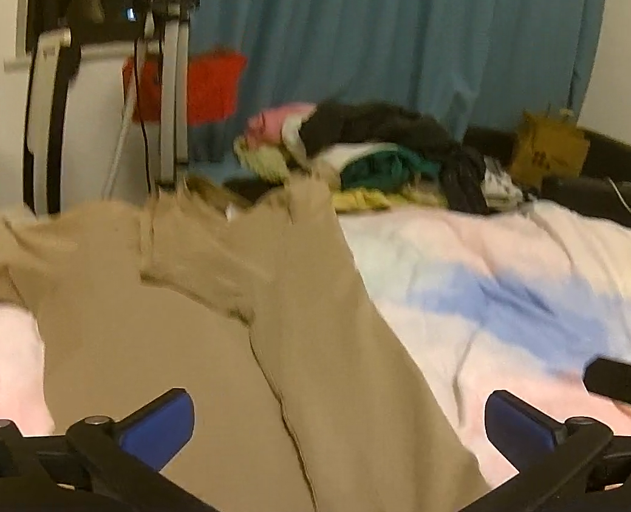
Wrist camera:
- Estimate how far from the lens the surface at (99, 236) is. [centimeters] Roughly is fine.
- Close to 52 cm.
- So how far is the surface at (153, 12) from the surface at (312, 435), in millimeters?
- Best guess: 900 mm.
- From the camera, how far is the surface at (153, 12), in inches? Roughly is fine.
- Somewhere near 32 in.
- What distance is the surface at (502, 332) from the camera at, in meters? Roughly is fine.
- It's 0.49 m away.
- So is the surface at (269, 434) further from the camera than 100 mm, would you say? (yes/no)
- yes
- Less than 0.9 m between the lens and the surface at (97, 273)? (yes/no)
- yes
